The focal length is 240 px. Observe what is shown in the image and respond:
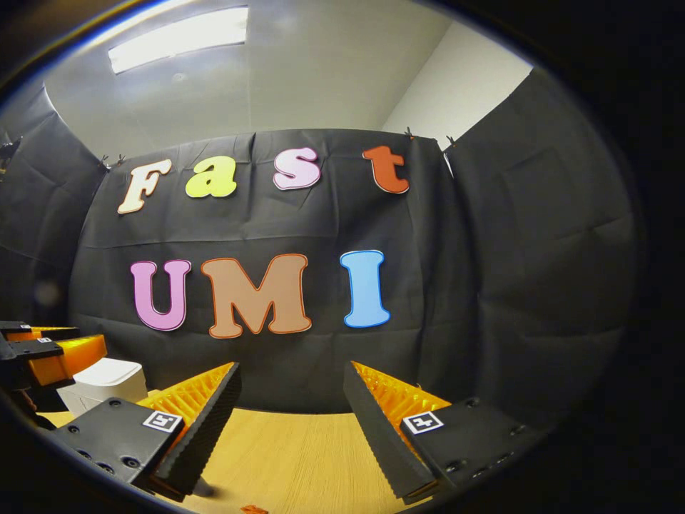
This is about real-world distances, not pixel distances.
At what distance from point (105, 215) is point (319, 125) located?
6.879ft

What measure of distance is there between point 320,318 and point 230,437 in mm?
486

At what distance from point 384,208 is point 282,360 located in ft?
2.212

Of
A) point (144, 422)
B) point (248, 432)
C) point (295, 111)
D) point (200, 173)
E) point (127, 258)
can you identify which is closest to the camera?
point (144, 422)

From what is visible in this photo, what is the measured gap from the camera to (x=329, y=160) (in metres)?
0.883

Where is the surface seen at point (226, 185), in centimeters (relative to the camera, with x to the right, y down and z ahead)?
(-42.7, -32.5, 79.2)

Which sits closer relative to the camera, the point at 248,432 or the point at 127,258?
the point at 248,432

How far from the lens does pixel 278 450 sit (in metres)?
0.359

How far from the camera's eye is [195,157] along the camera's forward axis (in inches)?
32.79

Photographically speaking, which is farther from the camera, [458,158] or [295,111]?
[295,111]

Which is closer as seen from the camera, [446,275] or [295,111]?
[446,275]

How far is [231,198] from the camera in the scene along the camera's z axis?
777 millimetres

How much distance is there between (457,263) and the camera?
2.610 feet

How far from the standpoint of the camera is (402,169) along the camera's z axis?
924 millimetres

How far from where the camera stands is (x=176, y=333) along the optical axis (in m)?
0.606

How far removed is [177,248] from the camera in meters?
0.678

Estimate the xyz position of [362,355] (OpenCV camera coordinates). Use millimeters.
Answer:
(76, 341, 672)

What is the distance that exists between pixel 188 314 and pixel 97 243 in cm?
66.7

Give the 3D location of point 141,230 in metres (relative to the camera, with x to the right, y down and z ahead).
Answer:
(-0.778, -0.150, 0.677)

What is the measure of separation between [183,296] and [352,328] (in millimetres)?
573

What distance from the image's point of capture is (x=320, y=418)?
0.556 meters

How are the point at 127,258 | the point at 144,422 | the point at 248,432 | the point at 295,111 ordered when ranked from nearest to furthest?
the point at 144,422, the point at 248,432, the point at 127,258, the point at 295,111

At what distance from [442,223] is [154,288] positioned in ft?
3.573
